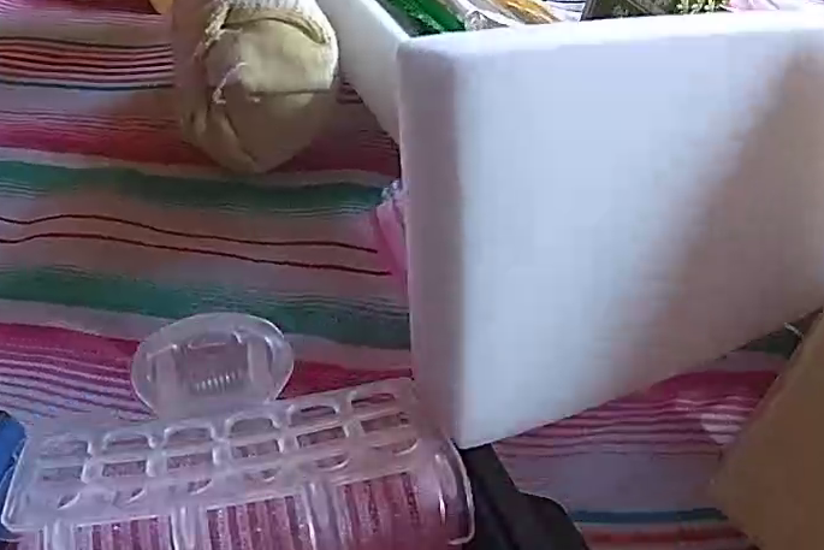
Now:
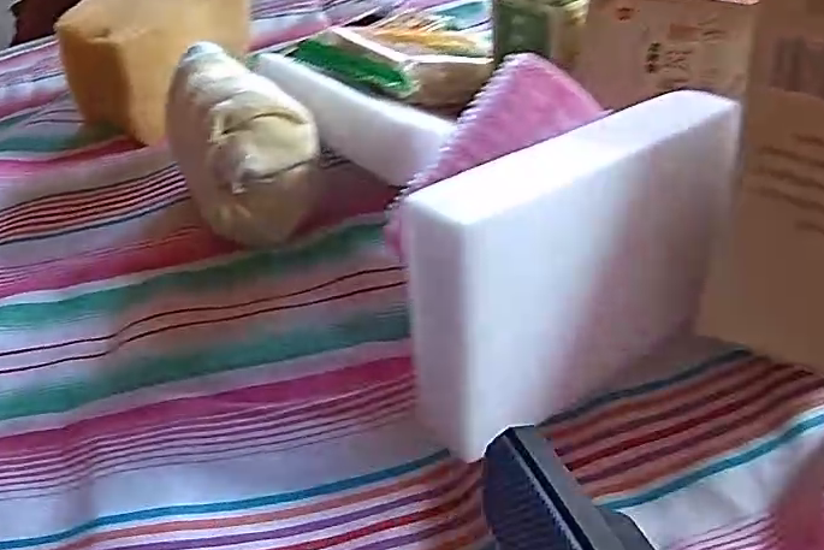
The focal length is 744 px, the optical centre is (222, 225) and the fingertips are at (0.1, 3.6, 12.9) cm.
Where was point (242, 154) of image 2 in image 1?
[237, 59]
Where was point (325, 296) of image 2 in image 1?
[283, 258]
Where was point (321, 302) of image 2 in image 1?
[276, 264]
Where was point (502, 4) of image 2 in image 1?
out of view
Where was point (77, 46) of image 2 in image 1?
out of view
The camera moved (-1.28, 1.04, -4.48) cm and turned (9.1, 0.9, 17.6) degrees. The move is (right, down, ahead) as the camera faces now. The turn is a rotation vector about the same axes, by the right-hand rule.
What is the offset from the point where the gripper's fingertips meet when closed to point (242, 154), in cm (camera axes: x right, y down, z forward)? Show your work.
Match in image 1: (237, 59)
Lens distortion: small
Without the rotation = (237, 59) rotated by (-9.1, -0.9, -17.6) degrees = (193, 183)
Disparity in x = 193 - 242 = -49 px
Pixels from centre = 193 - 222 = -29 px
Depth = (focal length * move right - pixels from centre * move ahead) / disparity = (744 * (-1.28) - (-29) * (-4.48)) / (-49) = (-952.32 - 129.92) / (-49) = -1082.24 / (-49) = 22.1 cm
Right of the camera = (x - centre x) * depth / focal length = (242 - 222) * 22.1 / 744 = 0.6 cm
Down from the camera = (y - centre y) * depth / focal length = (154 - 225) * 22.1 / 744 = -2.1 cm
From the fingertips = (right, down, depth) - fingertips = (0.6, -2.1, 22.1) - (0.1, 3.6, 12.9) = (0.5, -5.7, 9.2) cm
If I closed now, would that point be between the fingertips? no
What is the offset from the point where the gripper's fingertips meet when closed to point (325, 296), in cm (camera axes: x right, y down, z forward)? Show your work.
Match in image 1: (283, 258)
Lens distortion: small
Without the rotation = (283, 258) rotated by (-9.1, -0.9, -17.6) degrees = (298, 357)
Disparity in y = 357 - 296 = 61 px
Pixels from centre = 357 - 225 = 132 px
Depth = (focal length * move down - pixels from centre * move ahead) / disparity = (744 * 1.04 - 132 * (-4.48)) / 61 = (773.76 - (-591.36)) / 61 = 1365.12 / 61 = 22.4 cm
Right of the camera = (x - centre x) * depth / focal length = (325 - 222) * 22.4 / 744 = 3.1 cm
Down from the camera = (y - centre y) * depth / focal length = (296 - 225) * 22.4 / 744 = 2.1 cm
From the fingertips = (right, down, depth) - fingertips = (3.1, 2.1, 22.4) - (0.1, 3.6, 12.9) = (3.0, -1.5, 9.5) cm
If I closed now, would that point be between the fingertips? no
